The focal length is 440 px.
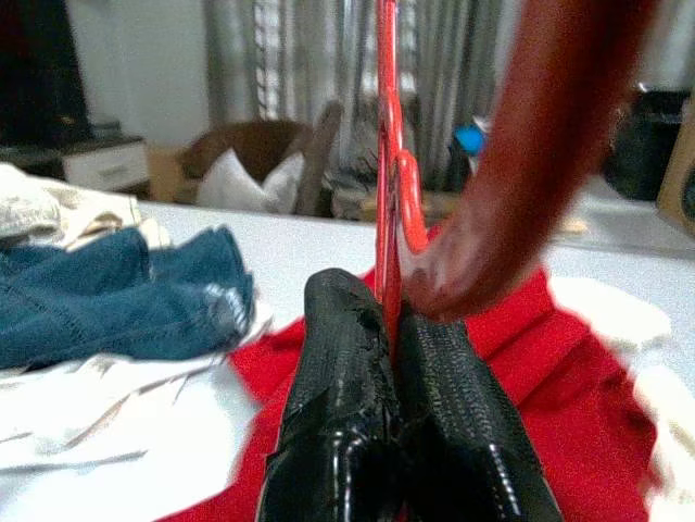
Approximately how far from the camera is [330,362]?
62 mm

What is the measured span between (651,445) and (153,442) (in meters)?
0.312

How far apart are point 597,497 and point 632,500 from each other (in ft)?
0.062

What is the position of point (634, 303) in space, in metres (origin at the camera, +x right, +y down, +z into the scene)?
(0.310, 0.049, 0.466)

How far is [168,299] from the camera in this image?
1.295ft

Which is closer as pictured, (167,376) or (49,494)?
(49,494)

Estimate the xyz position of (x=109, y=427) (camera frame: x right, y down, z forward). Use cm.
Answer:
(-16.4, 12.0, 31.0)

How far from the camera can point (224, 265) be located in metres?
0.526

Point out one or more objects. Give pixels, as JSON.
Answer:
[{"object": "red hanger", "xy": [388, 153]}]

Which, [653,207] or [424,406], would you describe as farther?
[653,207]

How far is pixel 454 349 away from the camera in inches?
2.61

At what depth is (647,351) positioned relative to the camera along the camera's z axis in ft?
1.348

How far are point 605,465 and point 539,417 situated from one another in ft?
0.118

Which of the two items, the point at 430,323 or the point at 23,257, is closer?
the point at 430,323

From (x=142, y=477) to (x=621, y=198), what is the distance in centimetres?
99.5

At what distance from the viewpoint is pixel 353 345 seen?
0.065 m

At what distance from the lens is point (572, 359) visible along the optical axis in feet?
0.790

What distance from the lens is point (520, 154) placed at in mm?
47
